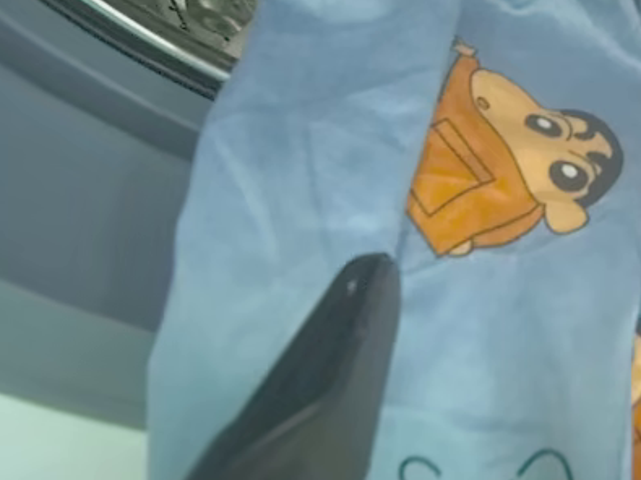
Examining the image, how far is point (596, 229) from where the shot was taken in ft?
0.40

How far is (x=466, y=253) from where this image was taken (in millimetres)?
120

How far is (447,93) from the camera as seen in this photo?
13.2 centimetres

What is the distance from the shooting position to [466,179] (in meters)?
0.12

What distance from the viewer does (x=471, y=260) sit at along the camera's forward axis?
120 mm

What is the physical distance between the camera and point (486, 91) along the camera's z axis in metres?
0.13
